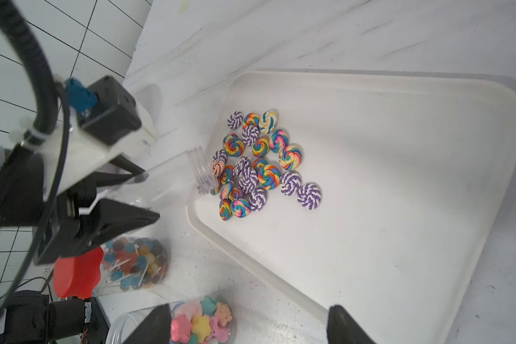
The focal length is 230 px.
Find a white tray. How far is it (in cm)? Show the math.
Location: (411, 146)
Endpoints: (300, 305), (393, 76)
Span in pixels = sqrt((393 - 300)^2 + (305 - 76)^2) = 247 px
Real span ≈ 22.9 cm
Depth = focal length * real span / span in pixels = 230 * 22.9 / 247 = 21.3 cm
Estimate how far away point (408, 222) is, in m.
0.198
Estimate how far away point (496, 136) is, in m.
0.176
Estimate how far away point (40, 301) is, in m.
0.413
